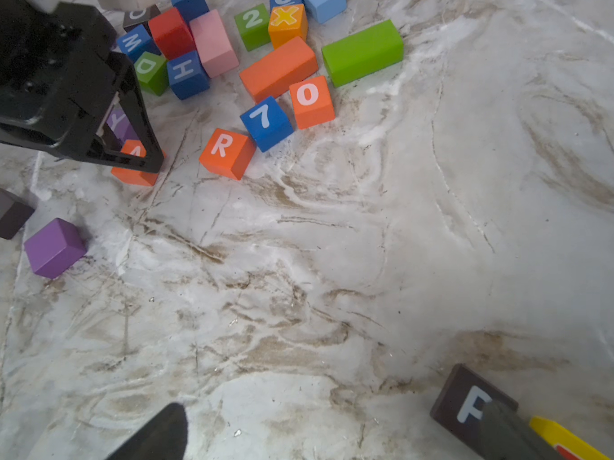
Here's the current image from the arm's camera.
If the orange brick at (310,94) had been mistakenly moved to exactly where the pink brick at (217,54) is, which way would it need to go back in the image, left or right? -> right
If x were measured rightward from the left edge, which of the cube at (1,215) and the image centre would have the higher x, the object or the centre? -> the centre
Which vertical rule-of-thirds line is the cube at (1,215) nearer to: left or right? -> left
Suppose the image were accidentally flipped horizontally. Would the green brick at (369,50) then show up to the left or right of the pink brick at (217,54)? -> left
